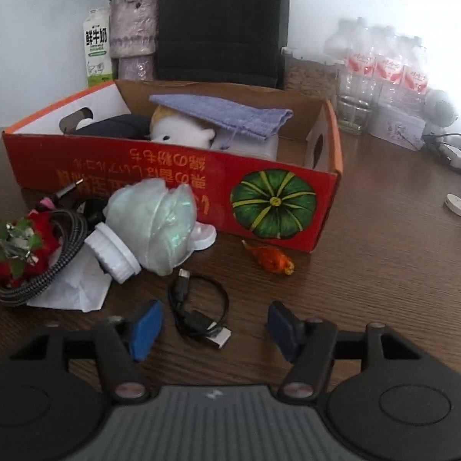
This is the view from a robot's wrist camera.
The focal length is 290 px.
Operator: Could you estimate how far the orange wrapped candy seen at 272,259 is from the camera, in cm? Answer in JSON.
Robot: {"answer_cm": 19.3}
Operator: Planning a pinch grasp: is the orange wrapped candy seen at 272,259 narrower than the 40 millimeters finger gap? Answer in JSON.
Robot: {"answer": true}
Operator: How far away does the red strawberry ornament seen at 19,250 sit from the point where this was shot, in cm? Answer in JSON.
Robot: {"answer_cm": 15.6}
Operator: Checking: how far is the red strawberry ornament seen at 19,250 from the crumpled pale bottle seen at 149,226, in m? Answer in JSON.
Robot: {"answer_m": 0.092}
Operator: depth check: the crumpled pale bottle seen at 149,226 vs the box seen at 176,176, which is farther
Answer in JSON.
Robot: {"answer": "box"}
